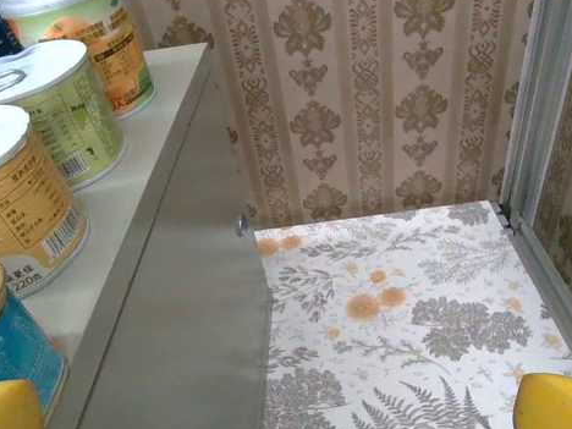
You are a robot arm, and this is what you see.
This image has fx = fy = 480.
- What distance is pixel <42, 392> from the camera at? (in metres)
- The camera is 0.160 m from pixel <42, 392>.
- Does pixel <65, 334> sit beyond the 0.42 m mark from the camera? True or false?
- false
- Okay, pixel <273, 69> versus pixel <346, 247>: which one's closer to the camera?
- Pixel <273, 69> is closer to the camera.
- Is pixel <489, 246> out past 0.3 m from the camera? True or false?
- true
